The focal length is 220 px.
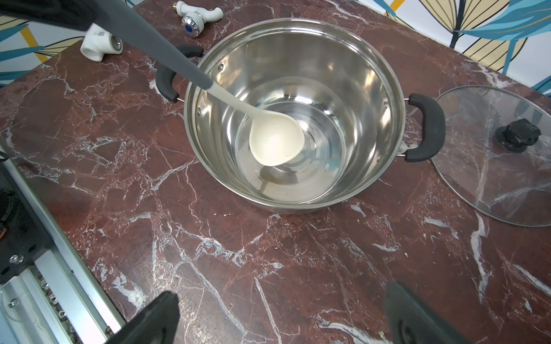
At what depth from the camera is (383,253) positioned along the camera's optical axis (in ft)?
0.988

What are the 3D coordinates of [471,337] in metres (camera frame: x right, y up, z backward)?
(0.242, -0.190, -0.263)

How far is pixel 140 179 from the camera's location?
0.352 meters

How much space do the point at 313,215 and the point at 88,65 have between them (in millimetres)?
525

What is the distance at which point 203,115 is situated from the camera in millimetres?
283

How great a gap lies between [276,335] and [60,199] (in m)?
0.373

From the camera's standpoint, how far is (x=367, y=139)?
294 millimetres

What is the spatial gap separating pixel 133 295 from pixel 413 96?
427mm

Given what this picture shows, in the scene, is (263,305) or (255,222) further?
(255,222)

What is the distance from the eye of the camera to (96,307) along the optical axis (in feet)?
0.949

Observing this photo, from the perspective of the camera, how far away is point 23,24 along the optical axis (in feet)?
1.481

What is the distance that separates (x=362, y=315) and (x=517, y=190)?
30.5 cm

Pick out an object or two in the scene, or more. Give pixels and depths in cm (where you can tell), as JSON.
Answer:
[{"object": "clear glass lid", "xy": [511, 167]}, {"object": "metal rail", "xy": [61, 281], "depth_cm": 30.1}]

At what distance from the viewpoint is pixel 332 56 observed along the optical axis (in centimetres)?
31.8

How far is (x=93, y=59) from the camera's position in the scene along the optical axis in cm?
44.6

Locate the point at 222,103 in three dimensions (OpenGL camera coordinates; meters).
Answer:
(-0.078, 0.096, -0.326)

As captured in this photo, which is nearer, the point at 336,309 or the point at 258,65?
the point at 336,309

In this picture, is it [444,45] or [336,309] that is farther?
[444,45]
